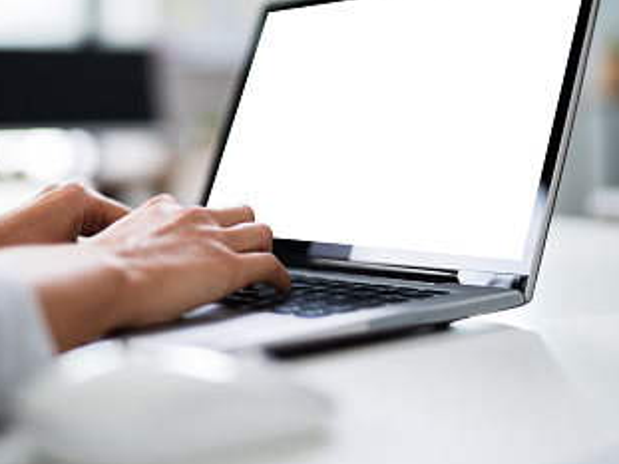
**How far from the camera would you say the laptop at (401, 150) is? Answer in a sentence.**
The camera is 93.2 centimeters from the laptop at (401, 150).

